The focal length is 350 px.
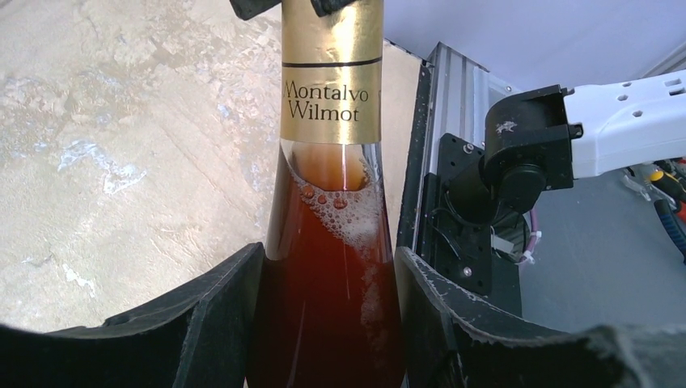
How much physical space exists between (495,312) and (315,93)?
0.075 metres

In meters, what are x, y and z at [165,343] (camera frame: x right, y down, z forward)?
(-0.033, 0.027, 0.063)

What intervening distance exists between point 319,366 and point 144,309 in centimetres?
5.2

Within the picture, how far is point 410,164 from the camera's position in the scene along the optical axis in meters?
0.415

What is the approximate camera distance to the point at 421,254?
1.165ft

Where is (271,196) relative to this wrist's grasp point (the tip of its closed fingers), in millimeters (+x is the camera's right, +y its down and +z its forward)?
(-63, -24, 174)

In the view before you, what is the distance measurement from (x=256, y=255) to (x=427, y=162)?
0.331 metres

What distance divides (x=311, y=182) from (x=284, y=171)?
1.1cm

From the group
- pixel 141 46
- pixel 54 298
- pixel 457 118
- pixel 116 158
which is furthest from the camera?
pixel 457 118

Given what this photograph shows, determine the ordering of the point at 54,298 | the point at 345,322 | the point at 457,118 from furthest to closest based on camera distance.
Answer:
the point at 457,118 > the point at 54,298 > the point at 345,322

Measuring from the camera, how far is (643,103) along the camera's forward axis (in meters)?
0.250

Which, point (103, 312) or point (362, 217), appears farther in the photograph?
point (103, 312)

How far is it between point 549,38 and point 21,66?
24.80 inches

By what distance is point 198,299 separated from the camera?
0.086m

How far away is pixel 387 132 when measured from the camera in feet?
1.391

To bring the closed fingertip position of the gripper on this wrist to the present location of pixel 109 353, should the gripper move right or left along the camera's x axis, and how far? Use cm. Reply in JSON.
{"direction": "left", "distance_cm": 2.6}

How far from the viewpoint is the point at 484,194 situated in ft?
1.120

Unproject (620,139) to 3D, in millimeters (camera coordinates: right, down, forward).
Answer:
(201, -41, 253)

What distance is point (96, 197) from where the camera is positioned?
0.262m

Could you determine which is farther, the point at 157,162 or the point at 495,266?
the point at 495,266

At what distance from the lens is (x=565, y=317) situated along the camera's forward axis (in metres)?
0.386

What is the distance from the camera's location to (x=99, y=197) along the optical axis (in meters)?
0.263

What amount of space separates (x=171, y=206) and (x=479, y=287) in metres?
0.297

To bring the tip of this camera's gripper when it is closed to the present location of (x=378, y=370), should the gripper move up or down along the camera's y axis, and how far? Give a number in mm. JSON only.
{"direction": "down", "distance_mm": 29}

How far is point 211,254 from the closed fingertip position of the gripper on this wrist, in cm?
16.4

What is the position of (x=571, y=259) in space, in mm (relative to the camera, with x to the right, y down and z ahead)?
(281, 81, 434)

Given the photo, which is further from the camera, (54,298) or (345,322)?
(54,298)
